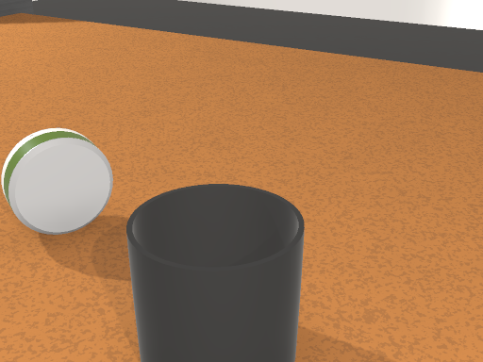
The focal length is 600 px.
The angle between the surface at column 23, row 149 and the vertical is 55°.
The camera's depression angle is 25°.
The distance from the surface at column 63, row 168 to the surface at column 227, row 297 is 23.6 cm.
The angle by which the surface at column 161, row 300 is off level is 90°.
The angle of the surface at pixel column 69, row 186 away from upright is 0°.
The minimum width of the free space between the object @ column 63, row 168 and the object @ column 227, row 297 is 14.0 cm.
